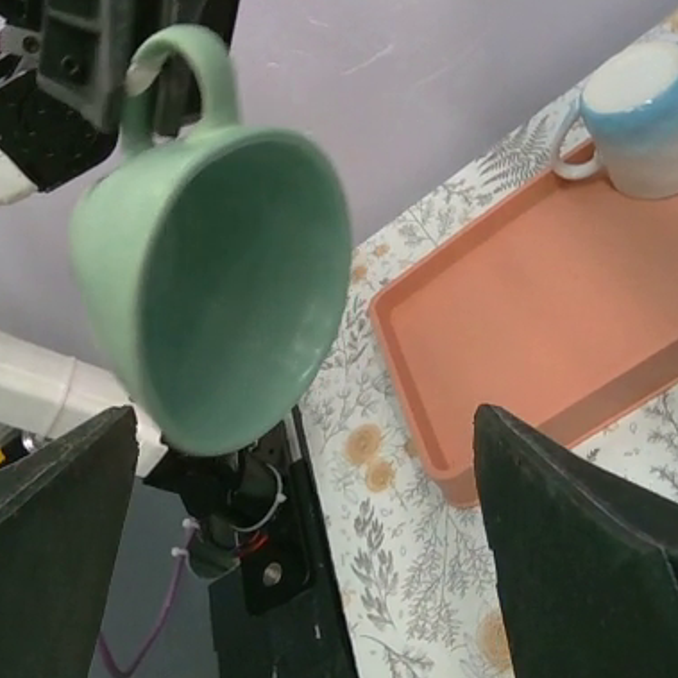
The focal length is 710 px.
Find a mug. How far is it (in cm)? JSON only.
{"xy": [211, 249], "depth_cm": 21.4}
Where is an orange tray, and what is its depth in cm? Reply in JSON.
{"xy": [582, 297], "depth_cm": 54.8}
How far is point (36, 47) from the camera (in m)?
0.247
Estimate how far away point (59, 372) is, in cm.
52.3
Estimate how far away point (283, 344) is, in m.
0.220
